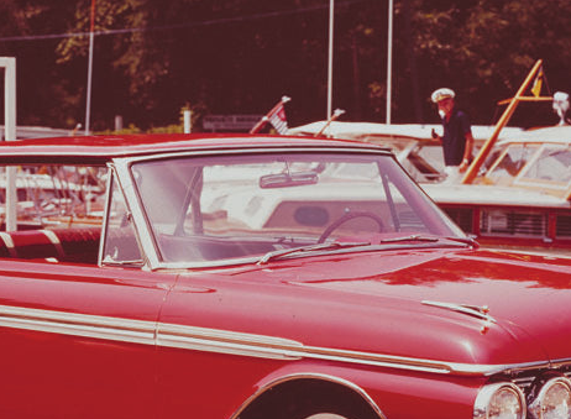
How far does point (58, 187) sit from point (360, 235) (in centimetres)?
1441

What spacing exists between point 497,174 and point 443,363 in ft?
32.1

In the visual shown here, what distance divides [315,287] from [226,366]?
42 centimetres

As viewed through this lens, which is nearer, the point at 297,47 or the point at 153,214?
the point at 153,214

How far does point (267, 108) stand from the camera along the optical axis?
47.1m

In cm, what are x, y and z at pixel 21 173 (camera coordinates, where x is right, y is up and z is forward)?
(-388, 53, 2247)

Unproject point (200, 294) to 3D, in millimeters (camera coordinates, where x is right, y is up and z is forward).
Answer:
(-306, -308, 5521)

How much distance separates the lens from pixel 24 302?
609 cm

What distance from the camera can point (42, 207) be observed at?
788 inches

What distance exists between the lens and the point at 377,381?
4.86 metres

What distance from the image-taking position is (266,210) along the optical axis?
6.14 m

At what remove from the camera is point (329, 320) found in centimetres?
506

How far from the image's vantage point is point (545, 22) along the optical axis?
4693 cm

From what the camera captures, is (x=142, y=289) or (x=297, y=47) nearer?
(x=142, y=289)

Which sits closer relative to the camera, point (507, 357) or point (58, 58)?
point (507, 357)

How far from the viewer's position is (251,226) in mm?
6062

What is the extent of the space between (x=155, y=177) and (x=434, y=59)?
40.1 meters

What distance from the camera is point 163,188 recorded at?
5.99m

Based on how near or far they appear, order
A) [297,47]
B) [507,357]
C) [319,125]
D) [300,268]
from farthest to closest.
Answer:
[297,47]
[319,125]
[300,268]
[507,357]

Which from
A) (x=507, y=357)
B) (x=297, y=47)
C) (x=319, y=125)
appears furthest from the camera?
(x=297, y=47)

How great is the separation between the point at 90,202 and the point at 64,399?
14.0m

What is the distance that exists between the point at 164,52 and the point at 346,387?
41351 mm

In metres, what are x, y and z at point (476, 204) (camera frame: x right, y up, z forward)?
(1.64, 0.04, 13.12)
